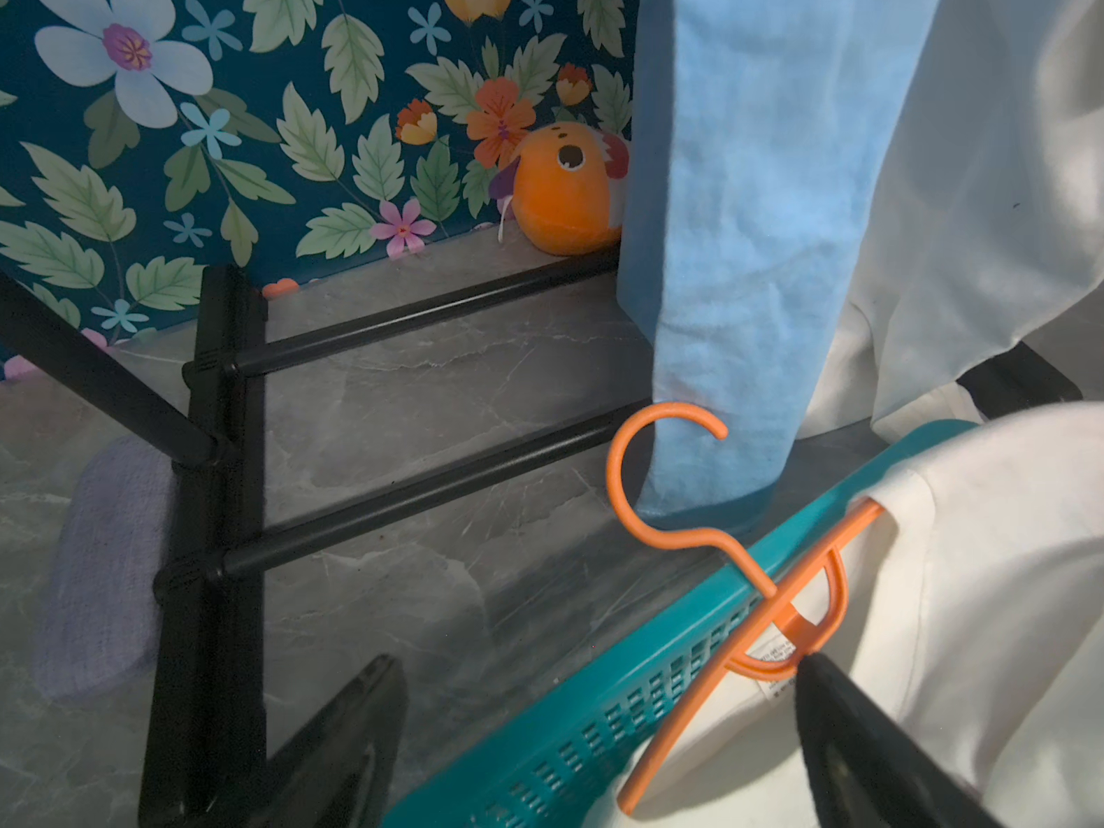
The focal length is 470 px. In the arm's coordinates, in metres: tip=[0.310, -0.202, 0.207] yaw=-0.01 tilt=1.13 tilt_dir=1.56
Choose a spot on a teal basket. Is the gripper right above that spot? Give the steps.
Teal basket: pixel (612, 686)
Spot straight below the gripper: (608, 735)
Error right in the picture ≈ 0.001 m
Error up in the picture ≈ 0.012 m
Picture right, in the arm's axes = (cos(yaw), sin(yaw)) = (cos(-0.01), sin(-0.01)) = (1.000, -0.010)
Picture up, in the arm's axes = (-sin(yaw), cos(yaw)) = (0.010, 1.000)
Move = error right × picture right + error up × picture up = 0.001 × (1.000, -0.010) + 0.012 × (0.010, 1.000) = (0.001, 0.012) m
Goal = tip + move = (0.310, -0.202) + (0.001, 0.012) = (0.311, -0.190) m
Length of the move = √(0.001² + 0.012²) = 0.012 m
Lined up (within 0.02 m)? 0.012 < 0.02, so yes
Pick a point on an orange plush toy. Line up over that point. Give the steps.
Orange plush toy: pixel (568, 184)
Spot straight below the gripper: (608, 735)
Error right in the picture ≈ -0.031 m
Error up in the picture ≈ 0.359 m
Picture right, in the arm's axes = (cos(yaw), sin(yaw)) = (cos(-0.01), sin(-0.01)) = (1.000, -0.010)
Picture up, in the arm's axes = (-sin(yaw), cos(yaw)) = (0.010, 1.000)
Move = error right × picture right + error up × picture up = -0.031 × (1.000, -0.010) + 0.359 × (0.010, 1.000) = (-0.027, 0.359) m
Goal = tip + move = (0.310, -0.202) + (-0.027, 0.359) = (0.283, 0.157) m
Length of the move = √((-0.027)² + 0.359²) = 0.360 m
Already lined up (within 0.02 m)? 0.360 ≥ 0.02, so no
